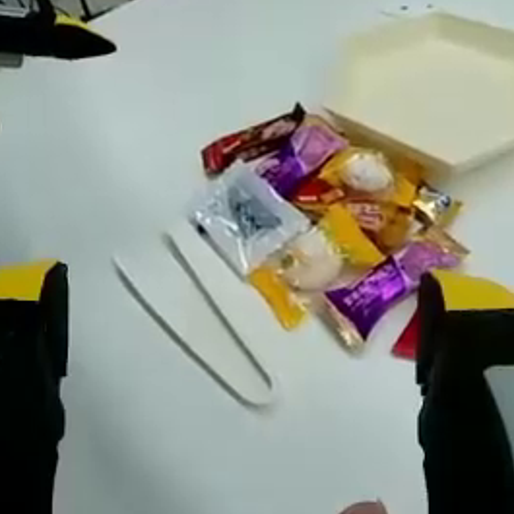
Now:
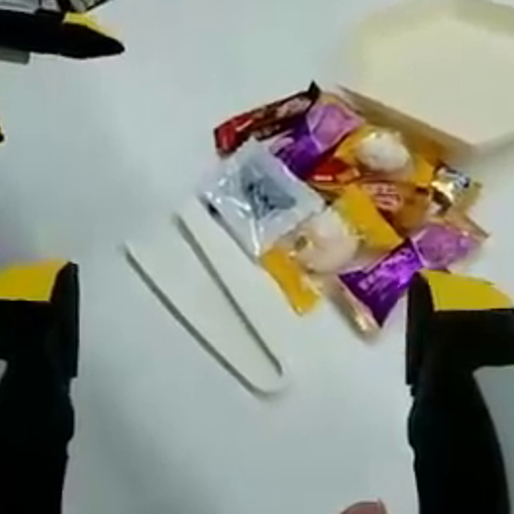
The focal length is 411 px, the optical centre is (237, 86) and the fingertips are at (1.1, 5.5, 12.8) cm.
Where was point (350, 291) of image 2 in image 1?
[335, 308]
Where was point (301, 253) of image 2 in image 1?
[288, 270]
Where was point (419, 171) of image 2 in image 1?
[401, 191]
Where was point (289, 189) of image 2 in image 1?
[275, 209]
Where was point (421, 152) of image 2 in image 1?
[403, 172]
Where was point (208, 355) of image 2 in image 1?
[199, 369]
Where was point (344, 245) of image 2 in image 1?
[329, 263]
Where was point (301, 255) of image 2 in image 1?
[288, 272]
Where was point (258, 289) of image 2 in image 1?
[247, 306]
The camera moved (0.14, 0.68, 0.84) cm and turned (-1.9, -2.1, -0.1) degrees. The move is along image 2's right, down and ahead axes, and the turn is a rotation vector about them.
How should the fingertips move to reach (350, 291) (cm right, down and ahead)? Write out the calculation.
Same point in image 1: (335, 308)
Lens distortion: too large to triangulate
Depth by eye: about 19.0 cm
Right of the camera: about 5.9 cm
Down from the camera: about 10.8 cm
From the fingertips = (right, down, depth) - fingertips = (5.9, 10.8, 19.0) - (1.1, 5.5, 12.8) = (4.8, 5.3, 6.2) cm
Would the fingertips close on that exact spot? no
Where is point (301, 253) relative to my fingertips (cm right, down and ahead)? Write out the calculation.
Same point in image 1: (288, 270)
Lens distortion: too large to triangulate
Depth by eye: about 21.4 cm
Right of the camera: about 3.6 cm
Down from the camera: about 9.3 cm
From the fingertips = (right, down, depth) - fingertips = (3.6, 9.3, 21.4) - (1.1, 5.5, 12.8) = (2.5, 3.8, 8.6) cm
Would the fingertips close on that exact spot? no
